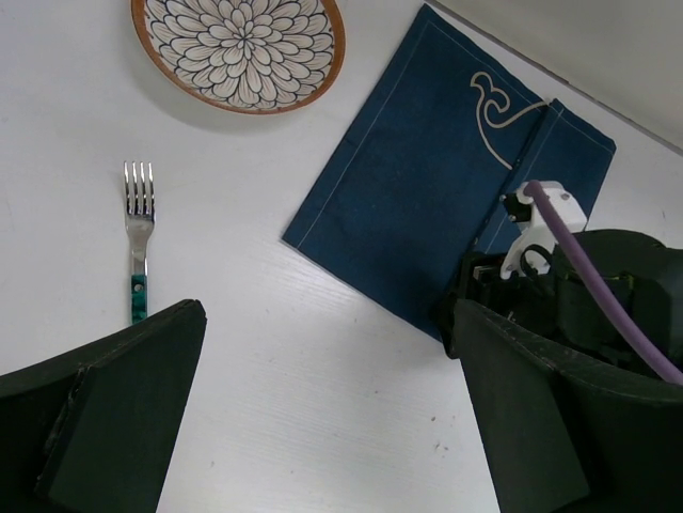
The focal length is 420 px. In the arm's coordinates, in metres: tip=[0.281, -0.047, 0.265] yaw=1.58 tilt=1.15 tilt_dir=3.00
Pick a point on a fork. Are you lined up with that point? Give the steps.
Fork: pixel (141, 214)
Spot straight below the gripper: (247, 341)
Offset right in the picture: about -0.100 m
Offset up in the picture: about 0.110 m
Picture right, in the arm's axes = (cos(yaw), sin(yaw)) = (cos(1.58), sin(1.58)) = (-0.009, 1.000)
Picture up, in the arm's axes = (-sin(yaw), cos(yaw)) = (-1.000, -0.009)
Move = offset right * picture right + offset up * picture up = -0.100 * (-0.009, 1.000) + 0.110 * (-1.000, -0.009) = (-0.109, -0.101) m
Target = tip + move = (0.281, -0.047) + (-0.109, -0.101) = (0.172, -0.148) m
Distance to move = sqrt((-0.109)^2 + (-0.101)^2) = 0.149 m
Lined up (within 0.02 m)? 0.149 >= 0.02, so no
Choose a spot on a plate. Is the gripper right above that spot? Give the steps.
Plate: pixel (245, 56)
Spot straight below the gripper: (247, 341)
Offset right in the picture: about -0.018 m
Offset up in the picture: about 0.287 m
Picture right, in the arm's axes = (cos(yaw), sin(yaw)) = (cos(1.58), sin(1.58)) = (-0.009, 1.000)
Picture up, in the arm's axes = (-sin(yaw), cos(yaw)) = (-1.000, -0.009)
Move = offset right * picture right + offset up * picture up = -0.018 * (-0.009, 1.000) + 0.287 * (-1.000, -0.009) = (-0.287, -0.021) m
Target = tip + move = (0.281, -0.047) + (-0.287, -0.021) = (-0.006, -0.068) m
Distance to move = sqrt((-0.287)^2 + (-0.021)^2) = 0.288 m
Lined up (within 0.02 m)? 0.288 >= 0.02, so no
